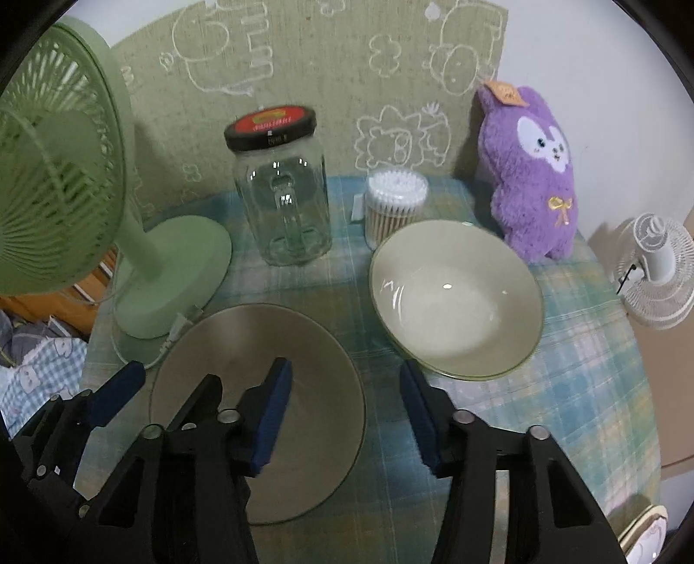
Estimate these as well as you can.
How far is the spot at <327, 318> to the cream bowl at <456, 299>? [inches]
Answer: 4.4 in
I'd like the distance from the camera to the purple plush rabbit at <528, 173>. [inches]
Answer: 8.1 in
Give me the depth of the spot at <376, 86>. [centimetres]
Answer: 22.8 cm
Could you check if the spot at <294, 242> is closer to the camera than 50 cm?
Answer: yes
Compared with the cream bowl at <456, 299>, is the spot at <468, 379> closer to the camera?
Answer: yes
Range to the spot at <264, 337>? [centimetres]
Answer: 15.8 cm
